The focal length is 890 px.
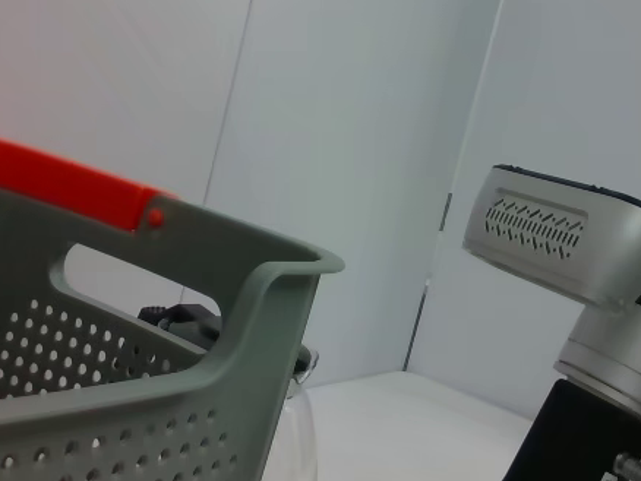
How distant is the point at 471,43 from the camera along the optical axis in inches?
37.06

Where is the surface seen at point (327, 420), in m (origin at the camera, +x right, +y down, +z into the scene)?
(0.006, 0.156, 0.781)

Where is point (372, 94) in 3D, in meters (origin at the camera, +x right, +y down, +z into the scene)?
(0.048, -0.134, 0.810)

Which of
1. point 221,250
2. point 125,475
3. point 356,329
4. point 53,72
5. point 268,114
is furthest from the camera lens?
point 356,329

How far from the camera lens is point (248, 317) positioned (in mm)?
294

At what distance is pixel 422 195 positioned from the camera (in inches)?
36.87

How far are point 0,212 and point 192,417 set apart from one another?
22.3 cm

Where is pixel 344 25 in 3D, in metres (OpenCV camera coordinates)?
(0.020, -0.182, 0.746)

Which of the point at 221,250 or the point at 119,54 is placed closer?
the point at 221,250

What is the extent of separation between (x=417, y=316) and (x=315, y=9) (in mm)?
416

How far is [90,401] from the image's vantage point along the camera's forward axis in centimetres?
24.3

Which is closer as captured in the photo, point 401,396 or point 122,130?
point 122,130

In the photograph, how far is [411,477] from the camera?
2.291 feet

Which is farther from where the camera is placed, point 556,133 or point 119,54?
point 556,133

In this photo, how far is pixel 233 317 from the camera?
0.30 m

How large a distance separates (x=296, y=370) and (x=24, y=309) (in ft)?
0.48

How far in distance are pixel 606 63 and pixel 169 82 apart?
0.51 metres

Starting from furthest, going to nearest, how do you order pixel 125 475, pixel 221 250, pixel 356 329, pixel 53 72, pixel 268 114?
pixel 356 329, pixel 268 114, pixel 53 72, pixel 221 250, pixel 125 475

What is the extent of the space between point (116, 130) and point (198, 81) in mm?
78

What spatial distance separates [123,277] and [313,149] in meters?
0.21

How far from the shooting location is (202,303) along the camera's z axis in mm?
687

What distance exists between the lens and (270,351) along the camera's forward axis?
323 millimetres

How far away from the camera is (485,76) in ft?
3.20
